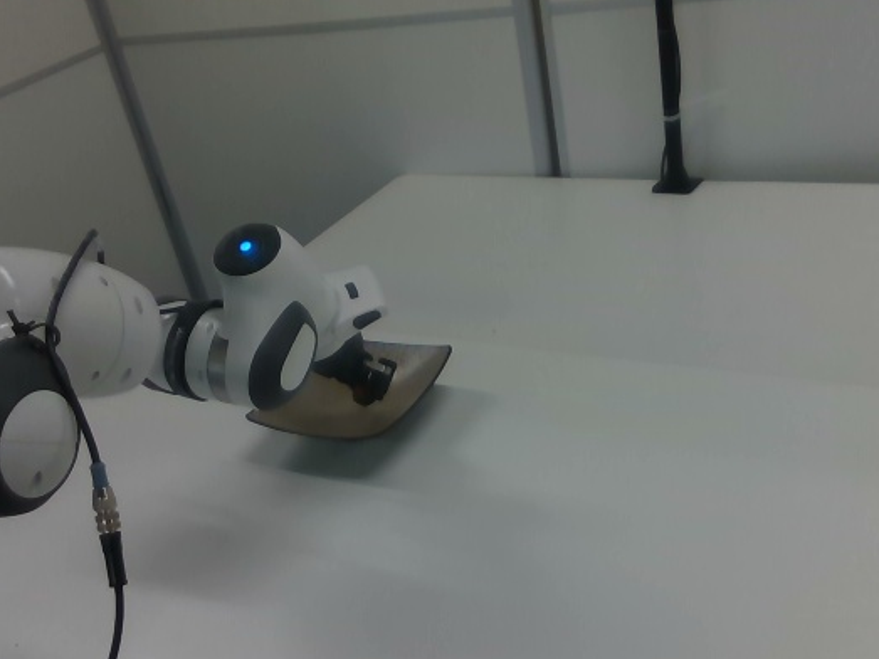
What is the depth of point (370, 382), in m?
1.25
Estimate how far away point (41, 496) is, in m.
0.65
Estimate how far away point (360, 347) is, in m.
1.19
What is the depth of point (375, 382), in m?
1.26
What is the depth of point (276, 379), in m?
1.00
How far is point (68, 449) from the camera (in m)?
0.65
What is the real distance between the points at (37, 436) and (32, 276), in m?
0.14
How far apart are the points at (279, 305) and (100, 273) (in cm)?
24.9
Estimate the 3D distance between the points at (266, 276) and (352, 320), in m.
0.15
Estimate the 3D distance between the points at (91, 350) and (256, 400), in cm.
26.7
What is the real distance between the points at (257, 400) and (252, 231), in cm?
16.7
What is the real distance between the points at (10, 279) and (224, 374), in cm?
31.4
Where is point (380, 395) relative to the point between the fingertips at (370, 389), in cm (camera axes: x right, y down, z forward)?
1.4, 0.9, -1.8
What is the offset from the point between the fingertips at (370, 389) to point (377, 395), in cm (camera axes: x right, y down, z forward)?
1.1, 0.9, -2.5
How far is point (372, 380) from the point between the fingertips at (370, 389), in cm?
5.5
